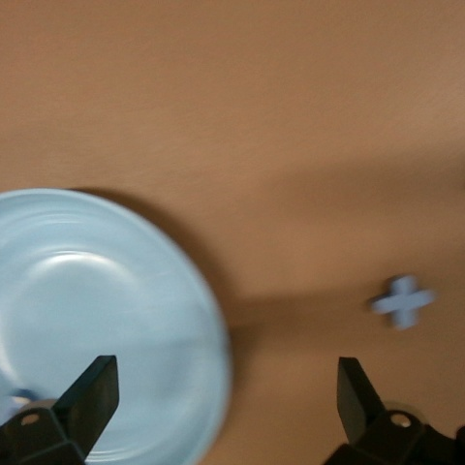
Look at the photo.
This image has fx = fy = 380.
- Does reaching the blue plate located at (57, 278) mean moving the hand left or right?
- left
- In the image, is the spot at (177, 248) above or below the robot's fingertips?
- above
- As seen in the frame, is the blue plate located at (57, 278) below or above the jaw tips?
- above
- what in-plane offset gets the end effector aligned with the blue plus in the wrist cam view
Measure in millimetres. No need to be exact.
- right: 97 mm and up: 22 mm
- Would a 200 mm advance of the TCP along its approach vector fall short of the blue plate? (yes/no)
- no
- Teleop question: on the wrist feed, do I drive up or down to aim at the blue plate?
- up
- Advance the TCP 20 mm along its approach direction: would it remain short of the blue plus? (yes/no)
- yes
